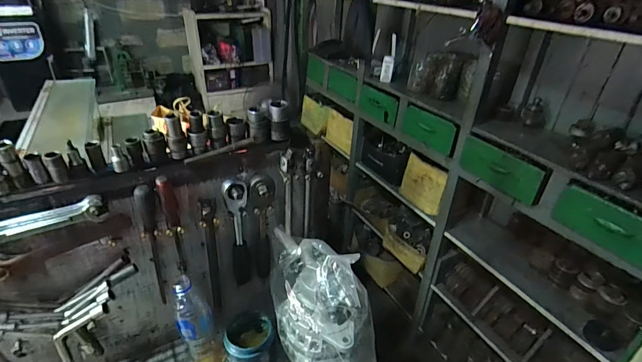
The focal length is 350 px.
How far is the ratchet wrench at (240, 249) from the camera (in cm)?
65.1
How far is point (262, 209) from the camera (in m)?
0.647
